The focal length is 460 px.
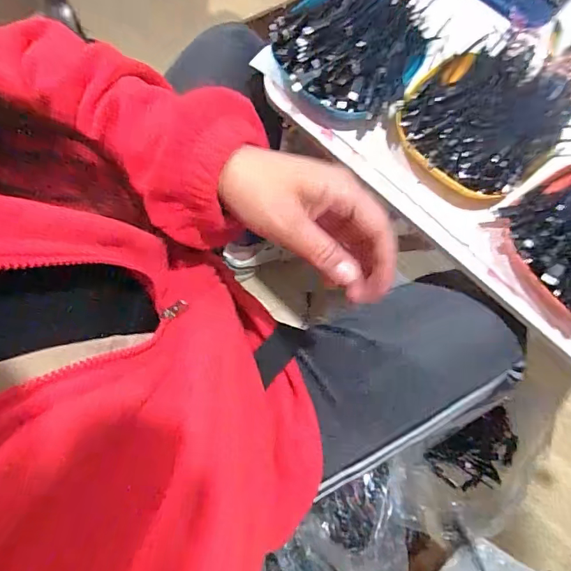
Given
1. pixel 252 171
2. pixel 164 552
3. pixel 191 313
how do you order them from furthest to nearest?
pixel 191 313
pixel 252 171
pixel 164 552

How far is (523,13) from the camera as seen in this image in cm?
44.7

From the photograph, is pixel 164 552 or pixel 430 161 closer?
pixel 164 552

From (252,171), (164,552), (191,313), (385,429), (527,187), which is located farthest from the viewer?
(385,429)

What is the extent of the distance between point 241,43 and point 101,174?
277mm

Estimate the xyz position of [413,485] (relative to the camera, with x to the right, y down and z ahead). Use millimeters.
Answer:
(191, 298, 704)

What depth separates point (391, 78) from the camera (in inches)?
17.01

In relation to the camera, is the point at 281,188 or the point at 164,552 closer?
the point at 164,552

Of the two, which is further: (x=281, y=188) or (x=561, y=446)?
(x=561, y=446)

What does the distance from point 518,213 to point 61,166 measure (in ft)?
1.19

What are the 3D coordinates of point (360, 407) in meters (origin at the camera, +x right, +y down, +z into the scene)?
(0.074, 0.121, 0.465)

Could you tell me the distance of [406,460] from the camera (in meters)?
0.72

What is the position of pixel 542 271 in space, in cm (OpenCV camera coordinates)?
(21.3, -1.2, 38.3)

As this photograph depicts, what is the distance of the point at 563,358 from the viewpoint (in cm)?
87.1

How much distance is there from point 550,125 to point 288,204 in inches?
11.45

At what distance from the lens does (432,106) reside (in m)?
0.41

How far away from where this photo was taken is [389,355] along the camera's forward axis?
0.46 metres

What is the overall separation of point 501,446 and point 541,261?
513 mm

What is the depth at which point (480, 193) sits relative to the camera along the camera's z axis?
412mm

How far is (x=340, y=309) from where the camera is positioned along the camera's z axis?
0.51 meters

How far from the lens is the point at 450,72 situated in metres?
0.44

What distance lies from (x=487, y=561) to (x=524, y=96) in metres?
0.50

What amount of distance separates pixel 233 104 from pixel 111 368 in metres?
0.18
